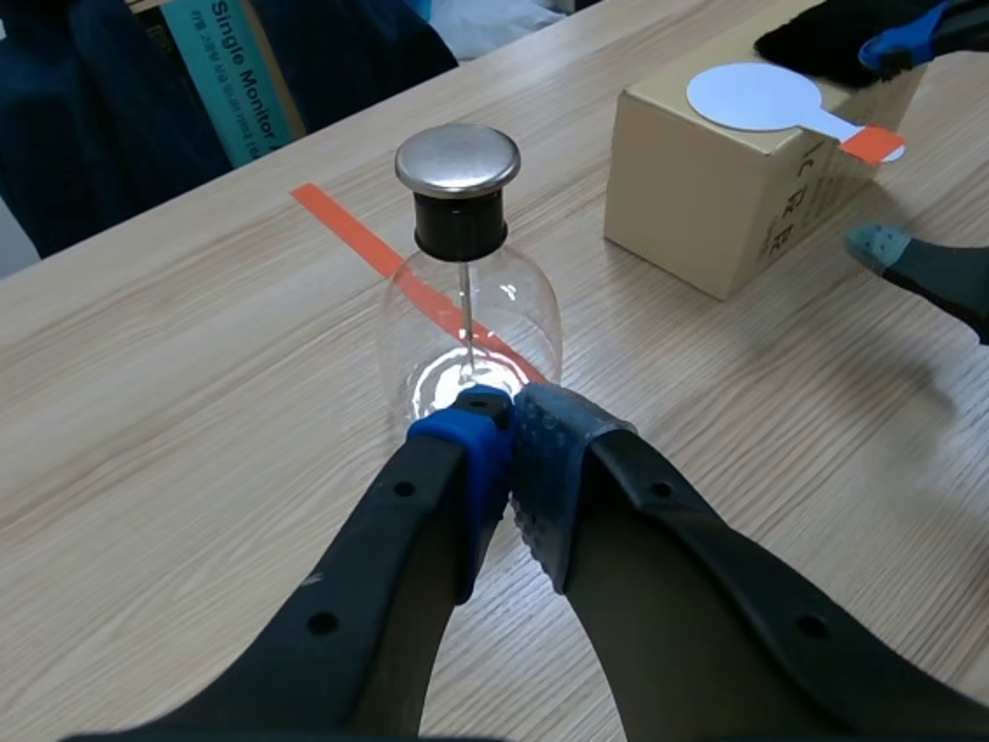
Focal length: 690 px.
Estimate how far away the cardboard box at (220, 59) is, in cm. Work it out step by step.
Actual size ≈ 7.5 cm
Edges: (189, 80), (263, 32)
Apparent size = √((263 - 189)² + (80 - 32)²) = 88 px
Distance from the camera = focal length · actual size / apparent size = 690 · 7.5 / 88 = 58.8 cm
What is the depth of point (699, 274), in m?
0.416
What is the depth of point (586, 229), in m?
0.467
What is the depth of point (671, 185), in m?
0.393
